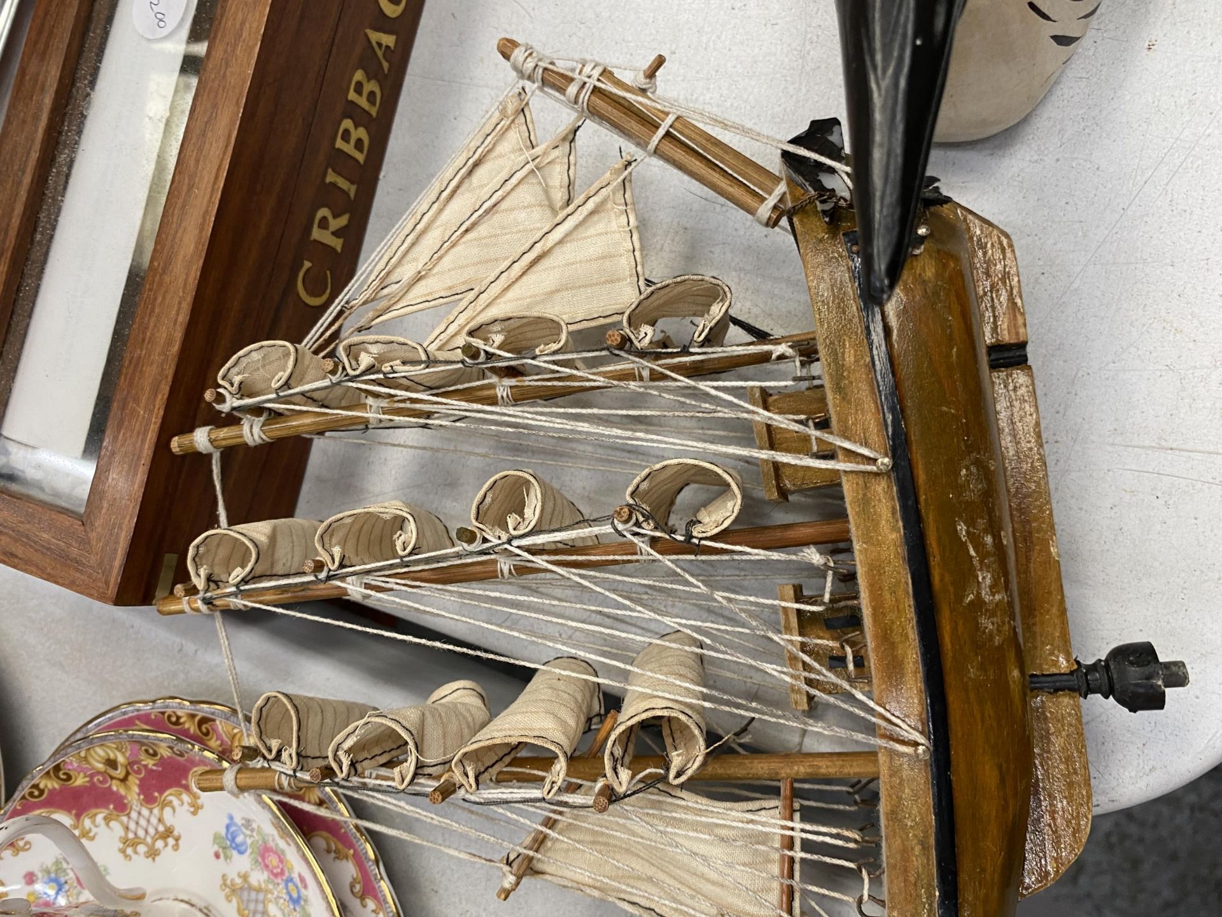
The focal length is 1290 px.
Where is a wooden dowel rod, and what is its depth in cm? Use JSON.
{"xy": [567, 553], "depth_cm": 42.5}
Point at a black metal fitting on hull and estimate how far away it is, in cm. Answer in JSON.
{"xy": [1121, 677], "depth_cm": 36.4}
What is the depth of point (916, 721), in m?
0.35
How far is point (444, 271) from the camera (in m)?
0.51
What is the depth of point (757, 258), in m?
0.53
